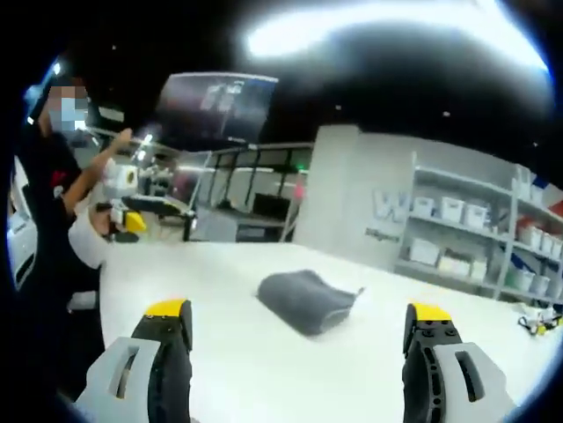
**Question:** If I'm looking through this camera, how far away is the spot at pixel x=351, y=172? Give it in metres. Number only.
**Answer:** 2.799

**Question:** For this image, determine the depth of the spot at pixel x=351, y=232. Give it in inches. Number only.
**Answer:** 109.5

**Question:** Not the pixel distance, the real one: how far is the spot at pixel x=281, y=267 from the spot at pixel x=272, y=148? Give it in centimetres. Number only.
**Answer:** 415.9

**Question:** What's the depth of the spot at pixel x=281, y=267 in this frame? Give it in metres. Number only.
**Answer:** 0.704

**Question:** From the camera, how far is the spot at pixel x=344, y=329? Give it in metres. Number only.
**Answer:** 0.345

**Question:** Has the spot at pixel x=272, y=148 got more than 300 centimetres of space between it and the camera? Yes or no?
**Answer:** Yes

